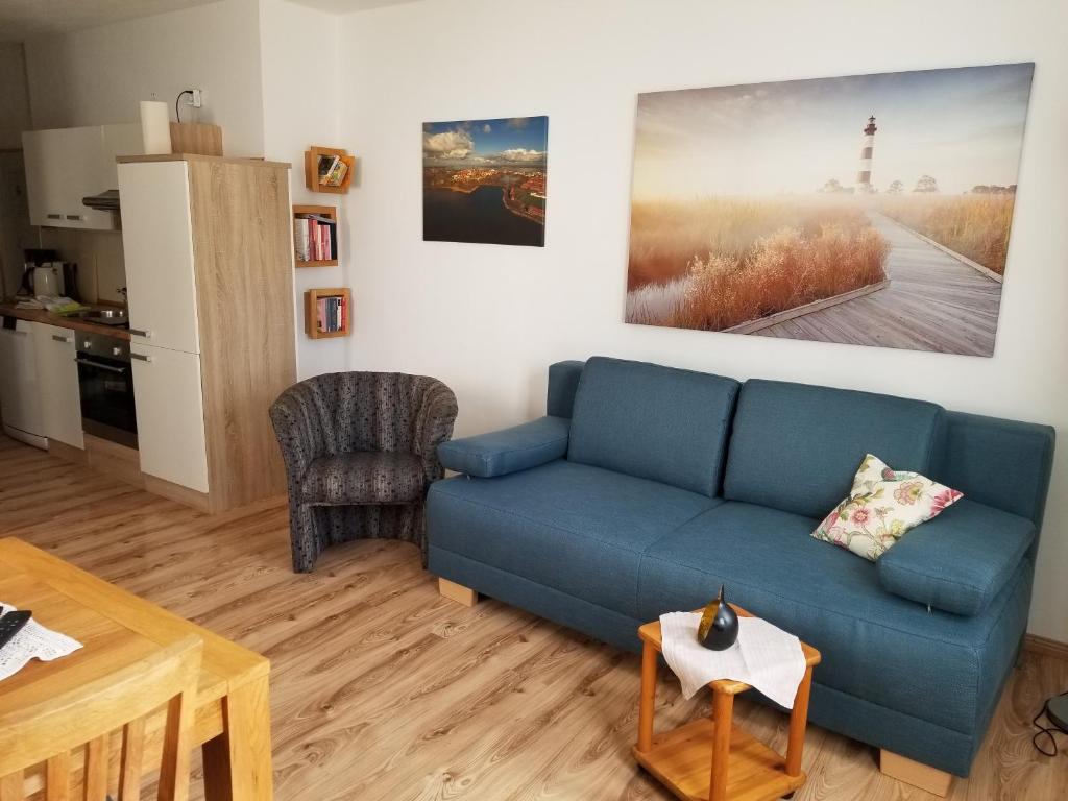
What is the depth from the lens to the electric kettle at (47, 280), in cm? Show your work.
Edge pixels: (47, 262), (47, 298)
True size across the line of sight ≈ 22.6 cm
Apparent size = 298 - 262 = 36 px
Focal length ≈ 810 px
Depth = focal length * true size / apparent size = 810 * 22.6 / 36 = 508.5 cm
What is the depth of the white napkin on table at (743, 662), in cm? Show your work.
Edge pixels: (660, 652), (806, 666)
True size across the line of sight ≈ 36.3 cm
Apparent size = sqrt((806 - 660)^2 + (666 - 652)^2) = 147 px
Depth = focal length * true size / apparent size = 810 * 36.3 / 147 = 200.0 cm
